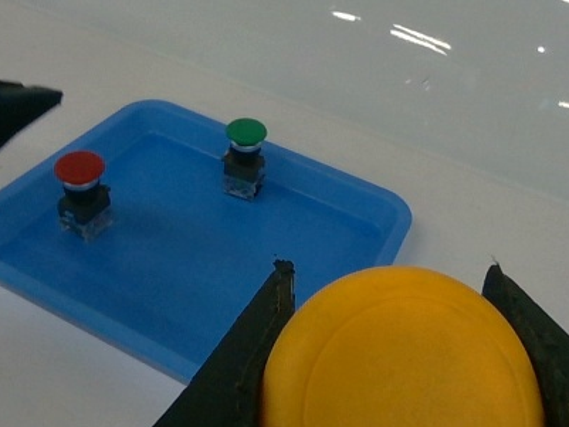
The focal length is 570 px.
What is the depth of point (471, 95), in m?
0.666
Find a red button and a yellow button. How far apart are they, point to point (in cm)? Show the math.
Red button: pixel (78, 169), depth ≈ 45.6 cm
Yellow button: pixel (400, 385), depth ≈ 7.0 cm
Gap in the image plane ≈ 21.5 cm
Depth gap = 45.6 - 7.0 = 38.6 cm
Total distance = sqrt(gap in the image plane^2 + depth gap^2) = sqrt(21.5^2 + 38.6^2) = 44.2 cm
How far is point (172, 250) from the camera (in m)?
0.499
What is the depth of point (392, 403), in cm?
6.9
